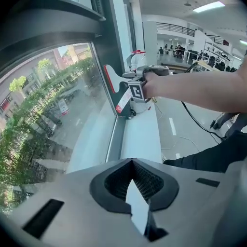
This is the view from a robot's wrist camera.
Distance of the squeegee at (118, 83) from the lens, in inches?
13.4 inches.

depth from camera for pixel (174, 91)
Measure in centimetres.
14.3 centimetres.

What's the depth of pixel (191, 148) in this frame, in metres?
0.712 metres.

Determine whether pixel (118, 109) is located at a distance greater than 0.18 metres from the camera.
Yes.

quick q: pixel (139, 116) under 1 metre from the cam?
Yes.

